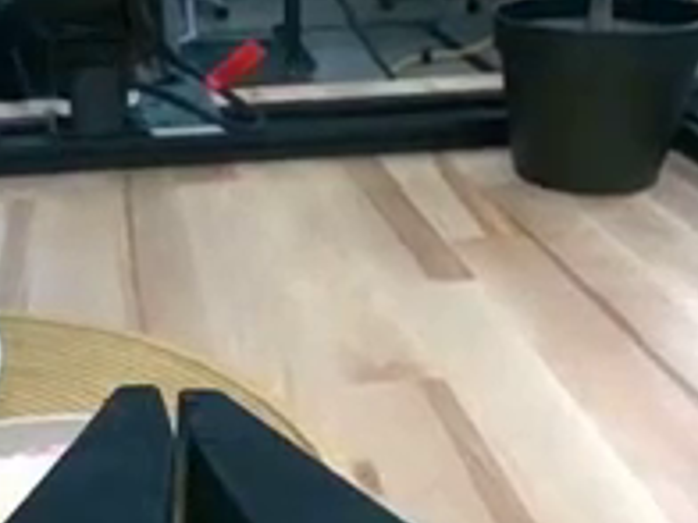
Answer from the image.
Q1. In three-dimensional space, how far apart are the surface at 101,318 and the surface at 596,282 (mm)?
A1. 237 millimeters

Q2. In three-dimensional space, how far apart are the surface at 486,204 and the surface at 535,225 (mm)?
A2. 39 millimeters

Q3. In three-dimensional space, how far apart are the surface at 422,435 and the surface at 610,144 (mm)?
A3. 300 millimeters

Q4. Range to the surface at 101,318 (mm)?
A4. 540 millimeters

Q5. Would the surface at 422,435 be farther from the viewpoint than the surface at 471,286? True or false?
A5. False

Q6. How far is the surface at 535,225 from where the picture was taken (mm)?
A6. 665 millimeters

